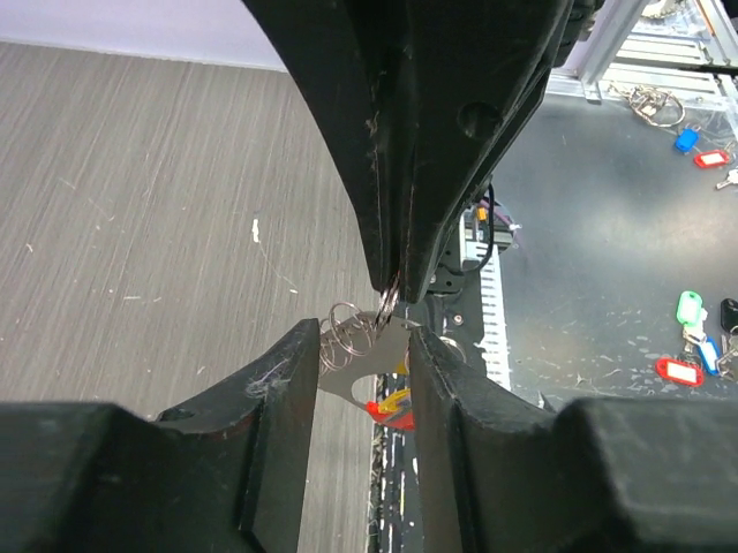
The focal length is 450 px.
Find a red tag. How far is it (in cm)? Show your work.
Location: (683, 373)
Endpoints: (656, 365), (702, 378)
Span in the image = sqrt((702 - 656)^2 + (378 - 365)^2) = 48 px
Physical span ≈ 4.9 cm
Depth = focal length * physical span / span in the image = 450 * 4.9 / 48 = 45.9 cm
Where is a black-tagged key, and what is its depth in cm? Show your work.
Location: (729, 305)
Endpoints: (729, 298), (729, 333)
Span in the image = 333 - 298 = 35 px
Physical span ≈ 4.1 cm
Depth = focal length * physical span / span in the image = 450 * 4.1 / 35 = 52.7 cm
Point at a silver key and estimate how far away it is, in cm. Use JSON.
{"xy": [731, 179], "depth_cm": 61.8}
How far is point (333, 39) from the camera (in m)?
0.076
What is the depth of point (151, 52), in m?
0.658
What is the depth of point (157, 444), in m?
0.043
